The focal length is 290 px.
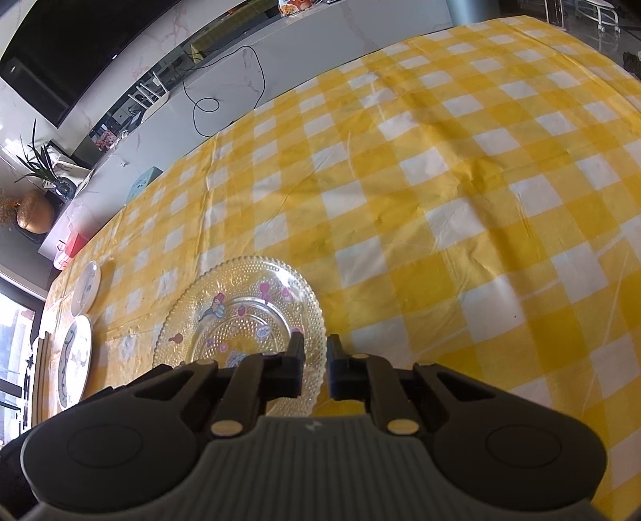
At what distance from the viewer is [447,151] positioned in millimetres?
193

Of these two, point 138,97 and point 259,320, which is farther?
point 138,97

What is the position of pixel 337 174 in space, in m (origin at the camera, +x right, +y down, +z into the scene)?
(0.018, -0.076, 0.231)

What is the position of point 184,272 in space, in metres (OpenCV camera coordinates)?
(-0.124, 0.002, 0.267)

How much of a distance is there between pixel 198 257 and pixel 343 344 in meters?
0.17

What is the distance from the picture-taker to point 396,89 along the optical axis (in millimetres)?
252

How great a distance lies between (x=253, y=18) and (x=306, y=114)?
136.3 centimetres

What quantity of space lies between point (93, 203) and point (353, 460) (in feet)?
6.68

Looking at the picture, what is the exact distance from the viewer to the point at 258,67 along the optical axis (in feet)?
3.59

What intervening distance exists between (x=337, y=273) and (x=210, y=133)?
4.673 ft

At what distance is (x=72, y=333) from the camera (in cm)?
33.6

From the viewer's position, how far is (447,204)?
17.5 cm

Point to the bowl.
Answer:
(86, 287)

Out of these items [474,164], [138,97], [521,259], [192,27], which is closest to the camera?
[521,259]

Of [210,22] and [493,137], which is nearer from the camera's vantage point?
[493,137]

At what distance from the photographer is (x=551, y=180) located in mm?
147

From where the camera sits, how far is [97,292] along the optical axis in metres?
0.36

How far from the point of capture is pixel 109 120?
131.0 centimetres

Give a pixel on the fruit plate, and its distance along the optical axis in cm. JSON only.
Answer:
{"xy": [74, 357], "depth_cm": 31.3}
